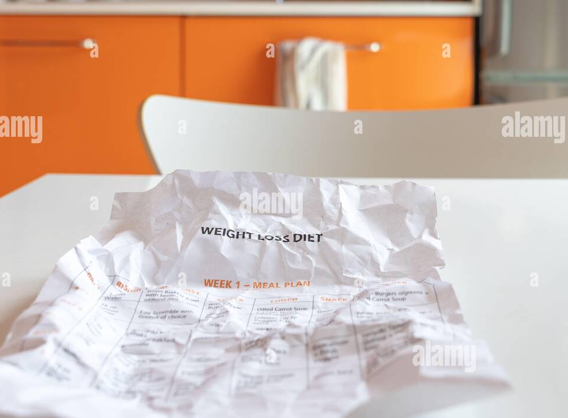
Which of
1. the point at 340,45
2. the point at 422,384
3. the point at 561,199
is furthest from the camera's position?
the point at 340,45

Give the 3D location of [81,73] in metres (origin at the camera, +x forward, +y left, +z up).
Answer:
(2.20, 0.61, 0.41)

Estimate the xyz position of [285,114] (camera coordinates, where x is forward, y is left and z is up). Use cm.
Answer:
(114, 0, 15)

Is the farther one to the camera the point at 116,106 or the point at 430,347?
the point at 116,106

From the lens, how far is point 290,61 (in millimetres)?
2142

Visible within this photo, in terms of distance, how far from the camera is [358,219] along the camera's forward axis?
0.47 meters

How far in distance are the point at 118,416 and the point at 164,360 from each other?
0.06 metres

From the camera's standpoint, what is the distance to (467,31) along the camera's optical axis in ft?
7.38

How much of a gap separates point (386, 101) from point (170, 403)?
208 centimetres

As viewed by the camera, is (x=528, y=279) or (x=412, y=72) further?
(x=412, y=72)

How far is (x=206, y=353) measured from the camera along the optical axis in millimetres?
291

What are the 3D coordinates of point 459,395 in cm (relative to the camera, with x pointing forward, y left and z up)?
(23, -6, -6)

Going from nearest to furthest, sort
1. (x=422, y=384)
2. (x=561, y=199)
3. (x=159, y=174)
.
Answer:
(x=422, y=384) → (x=561, y=199) → (x=159, y=174)

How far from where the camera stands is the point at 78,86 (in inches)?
86.7

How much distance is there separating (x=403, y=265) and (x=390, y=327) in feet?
0.44

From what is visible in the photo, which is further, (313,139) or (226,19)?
(226,19)

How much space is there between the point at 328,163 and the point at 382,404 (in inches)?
35.8

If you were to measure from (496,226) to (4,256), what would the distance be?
14.4 inches

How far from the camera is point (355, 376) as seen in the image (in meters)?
0.25

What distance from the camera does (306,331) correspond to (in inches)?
12.1

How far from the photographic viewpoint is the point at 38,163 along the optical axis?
2.20 m

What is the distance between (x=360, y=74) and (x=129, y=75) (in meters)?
0.69

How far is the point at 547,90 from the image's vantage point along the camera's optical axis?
2251mm
